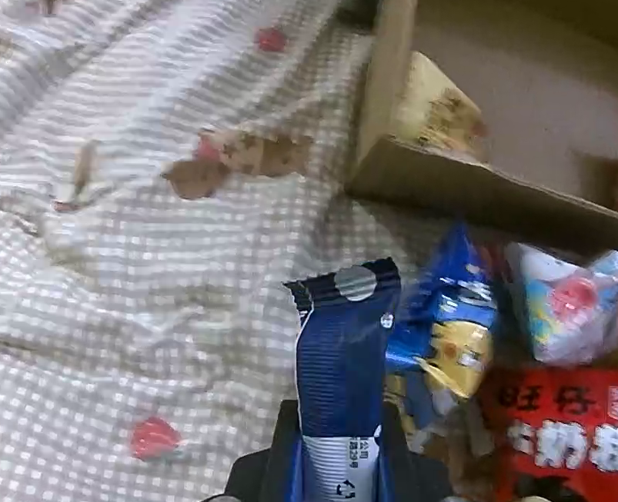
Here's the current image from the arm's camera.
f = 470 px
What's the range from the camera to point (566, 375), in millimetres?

The depth is 181 mm.

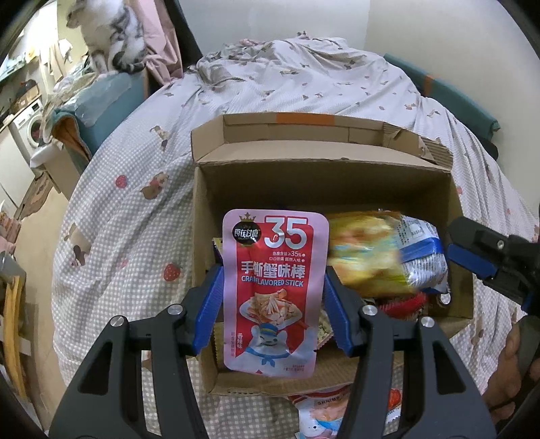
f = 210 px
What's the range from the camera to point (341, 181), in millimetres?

The depth is 199 mm.

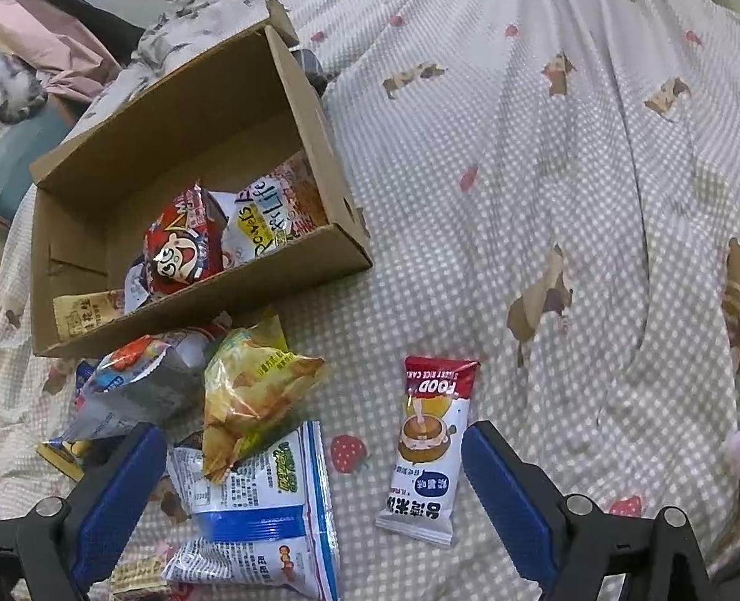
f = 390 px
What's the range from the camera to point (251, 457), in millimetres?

The depth is 191 mm.

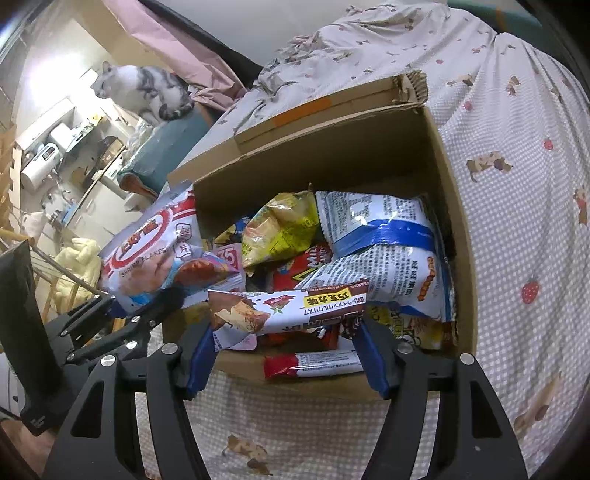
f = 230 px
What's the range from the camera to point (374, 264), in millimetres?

The depth is 130 mm.

